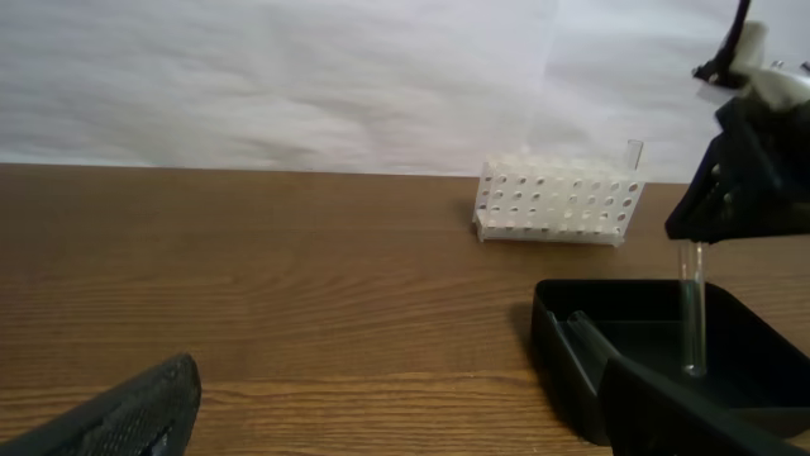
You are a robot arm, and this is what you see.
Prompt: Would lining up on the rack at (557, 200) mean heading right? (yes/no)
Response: yes

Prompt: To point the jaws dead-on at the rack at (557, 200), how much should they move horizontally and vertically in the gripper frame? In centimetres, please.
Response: right: 17.6 centimetres / down: 10.7 centimetres

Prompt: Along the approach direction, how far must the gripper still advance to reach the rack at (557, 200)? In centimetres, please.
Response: 37.6 centimetres

